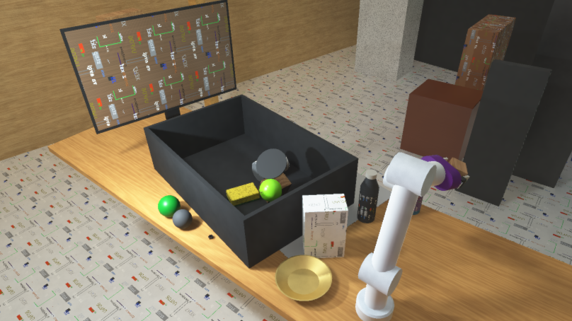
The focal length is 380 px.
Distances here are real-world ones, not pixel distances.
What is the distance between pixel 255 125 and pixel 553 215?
1962mm

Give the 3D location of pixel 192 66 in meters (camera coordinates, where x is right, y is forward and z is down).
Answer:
(-0.361, 1.486, -0.367)

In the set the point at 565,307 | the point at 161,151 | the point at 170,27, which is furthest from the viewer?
the point at 170,27

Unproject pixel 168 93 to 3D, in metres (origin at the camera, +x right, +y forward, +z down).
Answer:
(-0.453, 1.470, -0.257)

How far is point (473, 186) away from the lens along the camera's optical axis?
7.908ft

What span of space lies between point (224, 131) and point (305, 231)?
2.230ft

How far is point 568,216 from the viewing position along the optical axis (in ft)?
7.497

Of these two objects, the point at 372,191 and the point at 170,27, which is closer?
the point at 372,191

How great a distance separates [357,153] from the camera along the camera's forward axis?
9.514 ft

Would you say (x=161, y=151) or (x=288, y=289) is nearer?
(x=288, y=289)

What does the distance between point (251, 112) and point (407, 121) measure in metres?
1.677

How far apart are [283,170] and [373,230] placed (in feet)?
1.029

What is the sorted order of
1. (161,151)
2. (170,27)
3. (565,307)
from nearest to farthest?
(565,307), (161,151), (170,27)

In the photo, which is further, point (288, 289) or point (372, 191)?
point (372, 191)

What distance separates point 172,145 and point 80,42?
43.3 centimetres

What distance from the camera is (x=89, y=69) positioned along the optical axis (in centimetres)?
125.8

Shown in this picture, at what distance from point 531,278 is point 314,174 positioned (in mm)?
662

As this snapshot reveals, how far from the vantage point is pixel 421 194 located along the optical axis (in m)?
0.704

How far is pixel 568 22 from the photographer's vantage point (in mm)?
2071

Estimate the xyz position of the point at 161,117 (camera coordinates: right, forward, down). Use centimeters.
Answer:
(-56.2, 171.9, -19.3)

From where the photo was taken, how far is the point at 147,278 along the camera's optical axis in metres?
1.973

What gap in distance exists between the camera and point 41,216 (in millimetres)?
2396

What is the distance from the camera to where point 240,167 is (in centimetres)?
137.1
